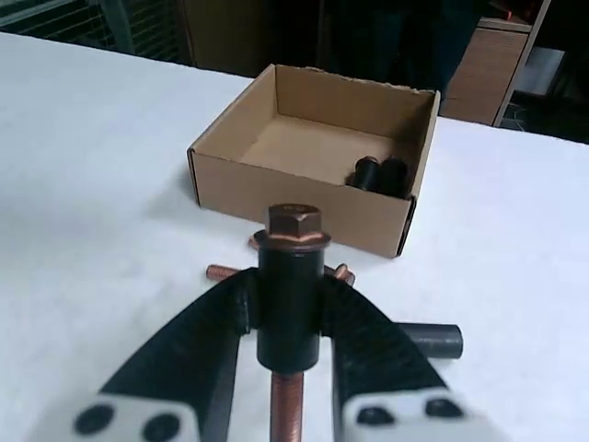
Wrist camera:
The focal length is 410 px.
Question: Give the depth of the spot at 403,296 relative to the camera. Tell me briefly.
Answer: The distance from the camera to the spot at 403,296 is 25.8 cm.

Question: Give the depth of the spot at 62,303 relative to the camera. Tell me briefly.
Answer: The distance from the camera to the spot at 62,303 is 24.5 cm.

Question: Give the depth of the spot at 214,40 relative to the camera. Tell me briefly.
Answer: The distance from the camera to the spot at 214,40 is 118.0 cm.

